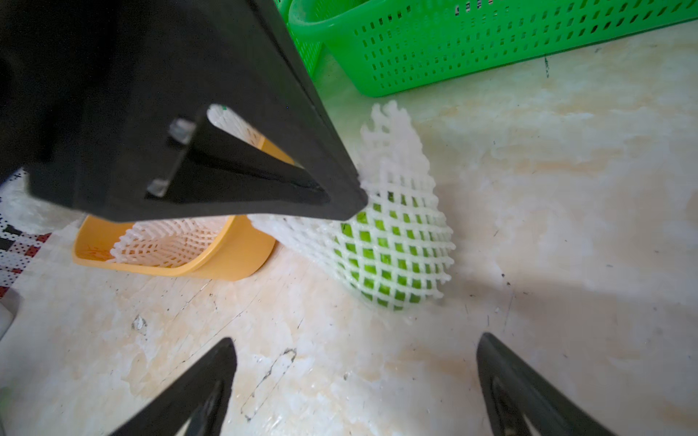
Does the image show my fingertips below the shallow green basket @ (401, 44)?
yes

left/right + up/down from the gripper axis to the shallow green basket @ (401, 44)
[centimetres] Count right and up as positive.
(4.0, 11.6)

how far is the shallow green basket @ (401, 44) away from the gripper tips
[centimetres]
22.2

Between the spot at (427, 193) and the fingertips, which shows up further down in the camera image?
the fingertips

